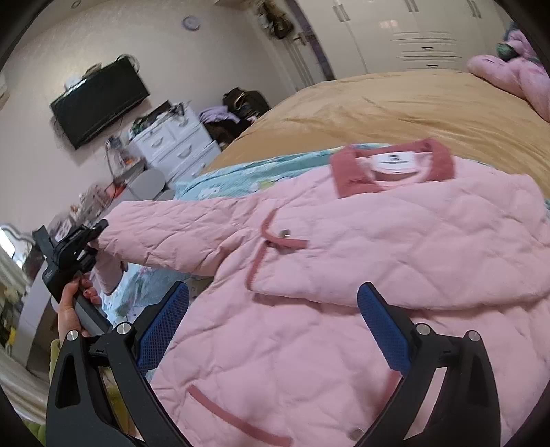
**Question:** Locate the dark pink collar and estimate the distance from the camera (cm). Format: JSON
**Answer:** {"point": [350, 173], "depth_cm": 34.3}

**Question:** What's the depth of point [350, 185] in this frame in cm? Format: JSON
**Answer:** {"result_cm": 33.3}

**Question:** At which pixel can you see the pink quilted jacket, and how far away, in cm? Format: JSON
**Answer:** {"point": [361, 261], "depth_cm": 20.7}

